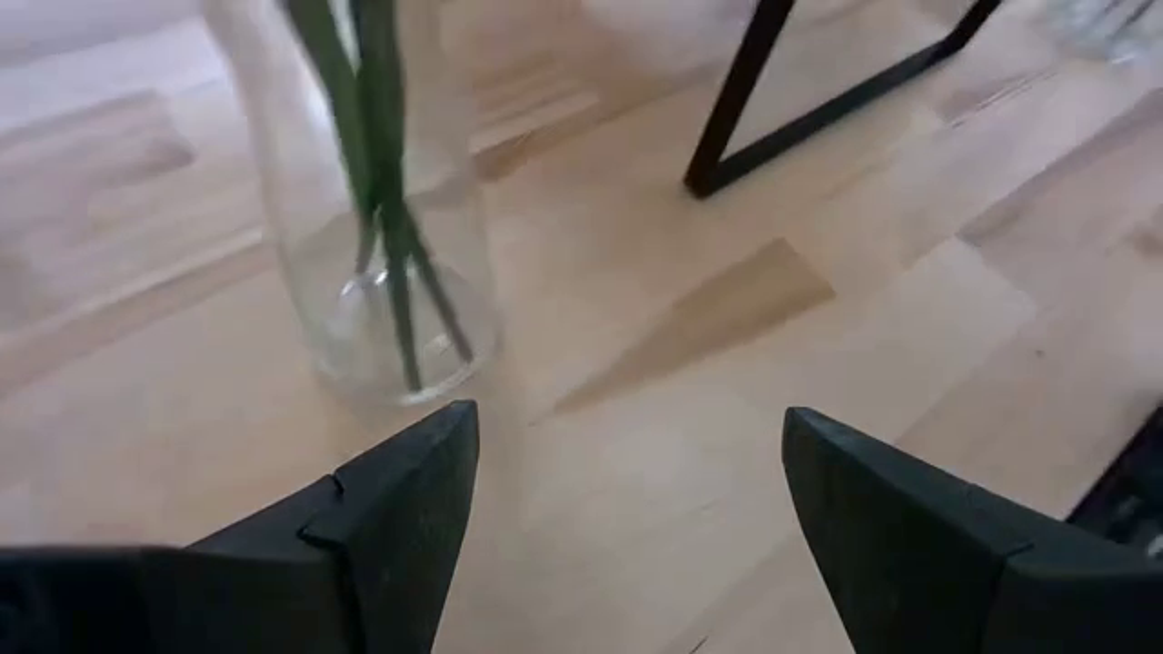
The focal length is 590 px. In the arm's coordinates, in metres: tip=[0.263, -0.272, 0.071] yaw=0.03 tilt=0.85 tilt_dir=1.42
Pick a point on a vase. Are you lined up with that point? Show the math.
Vase: at (393, 320)
Where the gripper would land if lowered straight down: (574, 506)
Offset right in the image ≈ -0.058 m
Offset up in the image ≈ 0.057 m
Image right, in the arm's axes = (cos(yaw), sin(yaw)) = (cos(0.03), sin(0.03)) = (1.000, 0.030)
Image up, in the arm's axes = (-sin(yaw), cos(yaw)) = (-0.030, 1.000)
Move = offset right · image right + offset up · image up = -0.058 · (1.000, 0.030) + 0.057 · (-0.030, 1.000) = (-0.060, 0.055) m
Target = tip + move = (0.263, -0.272) + (-0.060, 0.055) = (0.203, -0.217) m
Distance to move = √((-0.060)² + 0.055²) = 0.081 m
Lined up (within 0.02 m)? 0.081 ≥ 0.02, so no
